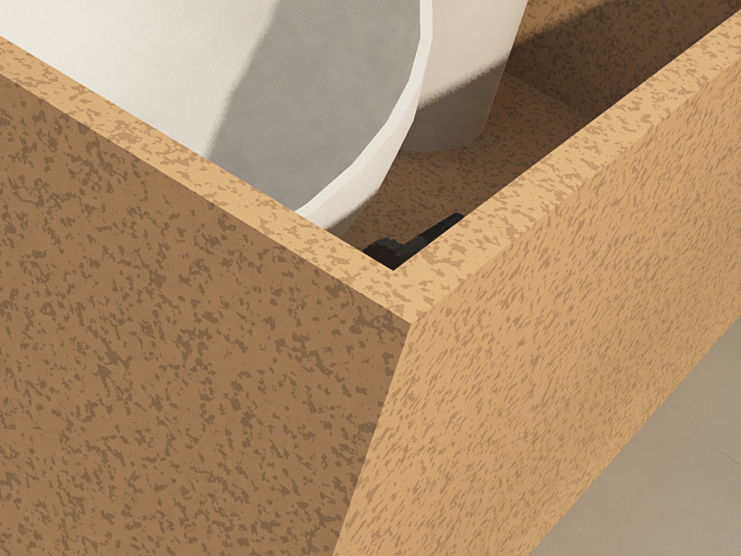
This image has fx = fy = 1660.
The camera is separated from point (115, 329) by 303 mm.
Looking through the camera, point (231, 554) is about 310 mm away.
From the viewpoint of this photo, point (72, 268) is 302 mm away.
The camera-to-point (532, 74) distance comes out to 693 mm.
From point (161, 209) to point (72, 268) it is 28 mm.
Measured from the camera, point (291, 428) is 288 mm away.
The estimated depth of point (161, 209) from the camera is 284 mm.
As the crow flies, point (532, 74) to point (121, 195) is 426 mm.
